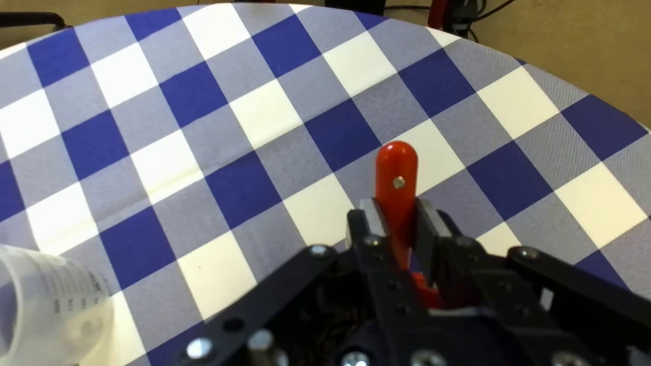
**Question:** I want the depth gap: how far behind the spoon at (x=397, y=195) is the spot at pixel (x=404, y=108)? [centimeters] A rough figure will do. Format: JSON
**Answer:** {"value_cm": 11}

**Question:** Is the spot at pixel (x=316, y=133) out past 15cm from the camera? Format: JSON
**Answer:** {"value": true}

**Question:** The spot at pixel (x=247, y=246) — depth? [centimeters] A rough figure will do. Format: JSON
**Answer:** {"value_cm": 26}

**Question:** i need the depth for the spot at pixel (x=439, y=59)
[centimeters] A rough figure will do. Format: JSON
**Answer:** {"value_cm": 29}

**Question:** From where this photo was taken, how far away is the spot at pixel (x=182, y=242)? [centimeters] A rough figure will do. Format: JSON
**Answer:** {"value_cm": 26}

**Question:** Tell me the distance from the camera to the spot at pixel (x=313, y=111). [centimeters] A rough figure will do. Format: JSON
**Answer:** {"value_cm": 28}

**Question:** Checking: how far is the spot at pixel (x=258, y=46) from my camera right now? [centimeters] A rough figure will do. Format: JSON
**Answer:** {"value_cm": 29}

